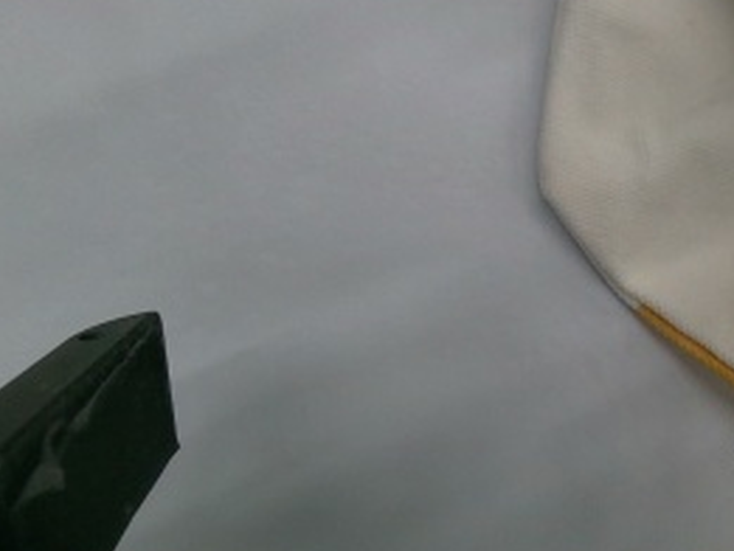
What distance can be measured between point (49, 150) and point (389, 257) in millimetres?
74

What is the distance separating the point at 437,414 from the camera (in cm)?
12.8

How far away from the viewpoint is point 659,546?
0.414 feet

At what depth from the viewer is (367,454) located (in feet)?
0.42

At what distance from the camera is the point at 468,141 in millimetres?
134

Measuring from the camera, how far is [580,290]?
0.430 ft

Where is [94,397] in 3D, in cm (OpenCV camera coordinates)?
(-3.2, 1.4, 7.2)

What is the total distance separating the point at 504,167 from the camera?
134mm

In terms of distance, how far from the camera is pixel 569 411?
12.9 cm

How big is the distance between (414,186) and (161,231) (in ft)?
0.18

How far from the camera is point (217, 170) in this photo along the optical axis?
13.1 centimetres

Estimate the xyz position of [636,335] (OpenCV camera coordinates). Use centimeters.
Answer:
(5.9, 1.3, 13.0)

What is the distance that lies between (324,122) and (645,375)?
8.9 centimetres

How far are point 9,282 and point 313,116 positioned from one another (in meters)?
0.07

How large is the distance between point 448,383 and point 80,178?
0.09 metres

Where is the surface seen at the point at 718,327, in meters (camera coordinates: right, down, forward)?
(0.075, 0.011, 0.125)

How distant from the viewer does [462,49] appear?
0.14 meters

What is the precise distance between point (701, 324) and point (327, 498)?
0.09 m
